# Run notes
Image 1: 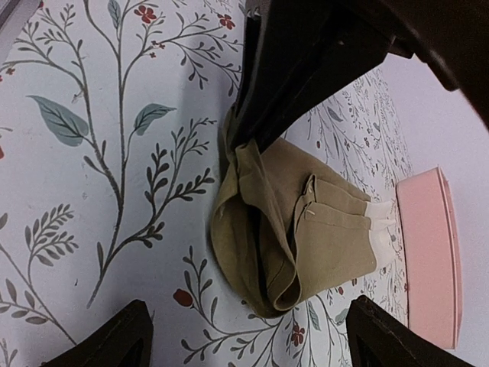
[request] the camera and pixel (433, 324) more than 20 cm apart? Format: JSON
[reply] {"value": true}
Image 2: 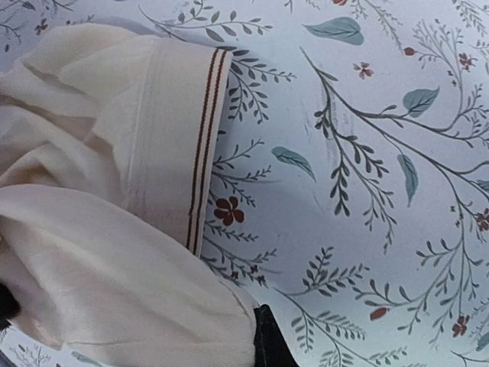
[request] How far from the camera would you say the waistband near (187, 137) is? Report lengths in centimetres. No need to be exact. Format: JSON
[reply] {"value_cm": 11}
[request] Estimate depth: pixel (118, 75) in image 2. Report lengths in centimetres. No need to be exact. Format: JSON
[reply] {"value_cm": 11}
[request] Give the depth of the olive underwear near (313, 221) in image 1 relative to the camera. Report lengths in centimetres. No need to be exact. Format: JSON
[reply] {"value_cm": 18}
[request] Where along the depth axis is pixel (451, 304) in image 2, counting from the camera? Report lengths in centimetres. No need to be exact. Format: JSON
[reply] {"value_cm": 12}
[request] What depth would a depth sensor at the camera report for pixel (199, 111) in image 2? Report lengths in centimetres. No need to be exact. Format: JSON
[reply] {"value_cm": 11}
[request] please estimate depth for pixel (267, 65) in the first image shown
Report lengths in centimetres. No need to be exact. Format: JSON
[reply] {"value_cm": 8}
